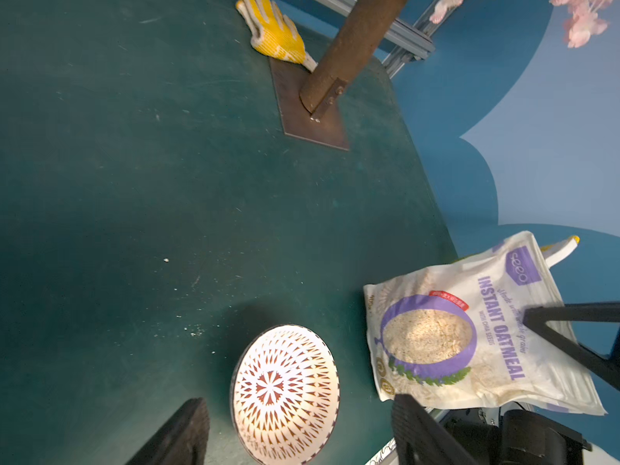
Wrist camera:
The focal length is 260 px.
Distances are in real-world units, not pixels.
Pixel (78, 302) and pixel (34, 350) sit about 40 millimetres from each other.
A straight line from pixel (421, 205) to pixel (360, 268) would be 255 millimetres long.
Measured from the camera, the farther of pixel (136, 47) and pixel (34, 350) is pixel (136, 47).
In the real scene, pixel (52, 240) and pixel (277, 279) are separated by 214 millimetres, point to point.
The depth of pixel (360, 268) is 410 millimetres.
Between pixel (421, 205) and pixel (277, 279), the greater distance from the camera belongs to pixel (421, 205).
In this image, the depth of pixel (78, 302) is roughly 208 millimetres.
The camera's distance to pixel (52, 240) comes out to 212 millimetres.
